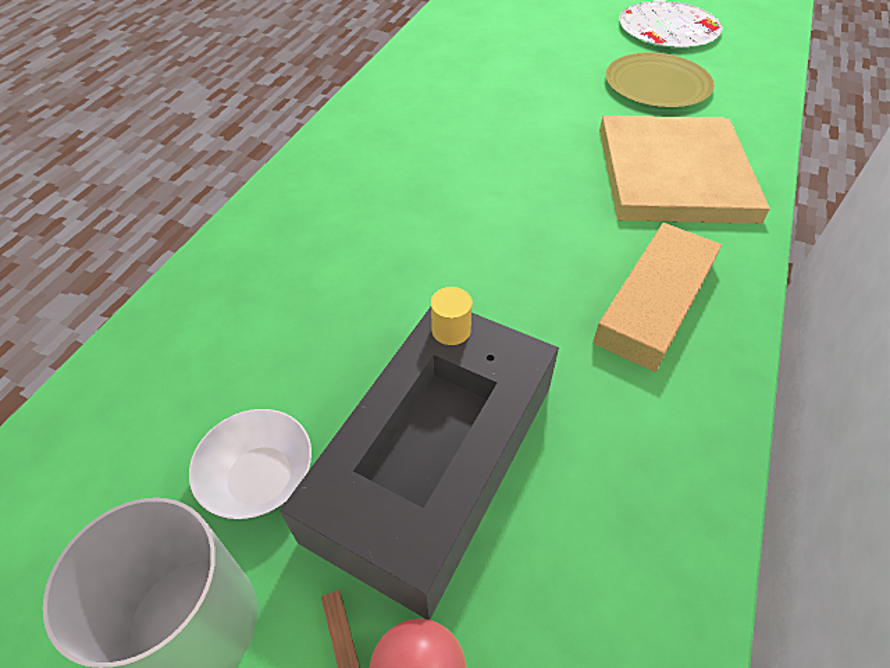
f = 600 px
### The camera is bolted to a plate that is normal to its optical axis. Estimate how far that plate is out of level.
39 degrees

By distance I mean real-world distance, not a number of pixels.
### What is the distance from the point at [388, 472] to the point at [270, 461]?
10.1 centimeters

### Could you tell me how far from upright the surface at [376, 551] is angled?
90 degrees

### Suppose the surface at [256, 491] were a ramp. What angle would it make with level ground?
0 degrees

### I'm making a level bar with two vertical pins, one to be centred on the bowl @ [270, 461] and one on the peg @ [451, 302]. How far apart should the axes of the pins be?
17.5 centimeters

